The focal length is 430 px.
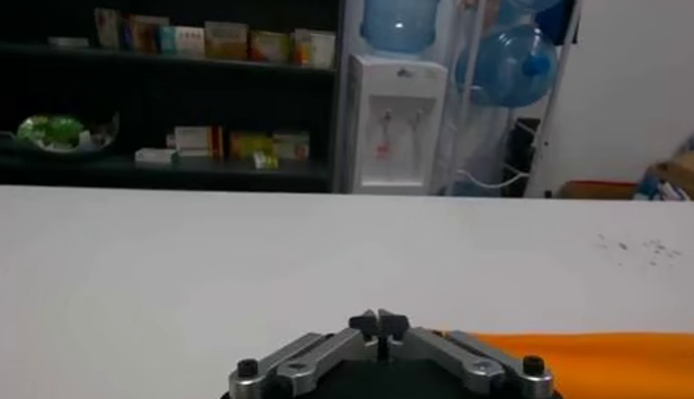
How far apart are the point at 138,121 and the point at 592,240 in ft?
5.492

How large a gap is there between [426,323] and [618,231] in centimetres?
38.3

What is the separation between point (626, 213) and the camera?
666mm

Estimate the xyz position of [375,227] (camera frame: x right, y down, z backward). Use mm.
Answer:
(37, 37, -564)

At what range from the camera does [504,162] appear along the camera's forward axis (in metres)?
1.965

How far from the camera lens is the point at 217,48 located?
1589 mm

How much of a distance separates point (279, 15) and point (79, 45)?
70.7 centimetres

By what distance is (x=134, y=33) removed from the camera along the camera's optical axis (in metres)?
1.569

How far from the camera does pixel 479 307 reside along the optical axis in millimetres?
426

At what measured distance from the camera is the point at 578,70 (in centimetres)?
191.7

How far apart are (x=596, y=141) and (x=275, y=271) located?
2090 millimetres

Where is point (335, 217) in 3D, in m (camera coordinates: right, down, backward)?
(-0.015, 0.025, -0.580)

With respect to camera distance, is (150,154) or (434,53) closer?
(150,154)

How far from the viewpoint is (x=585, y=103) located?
1.985 m

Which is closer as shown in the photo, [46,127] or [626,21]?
[46,127]

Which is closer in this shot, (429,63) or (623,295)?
(623,295)

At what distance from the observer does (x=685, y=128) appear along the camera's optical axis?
2.098m

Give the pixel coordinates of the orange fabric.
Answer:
(617, 381)
